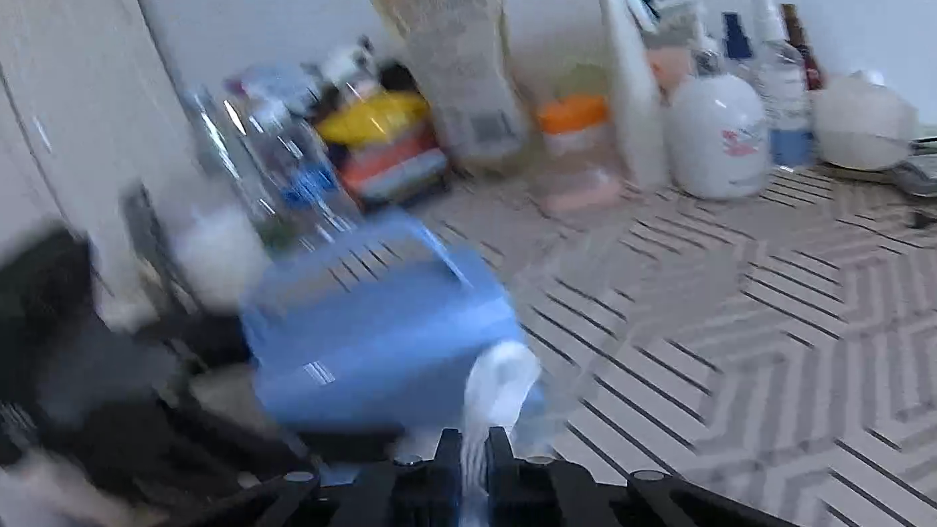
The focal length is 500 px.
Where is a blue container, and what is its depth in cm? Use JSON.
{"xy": [385, 352], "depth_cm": 17.7}
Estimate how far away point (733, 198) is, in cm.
29.2
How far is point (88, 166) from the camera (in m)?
0.76
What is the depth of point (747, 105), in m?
0.26
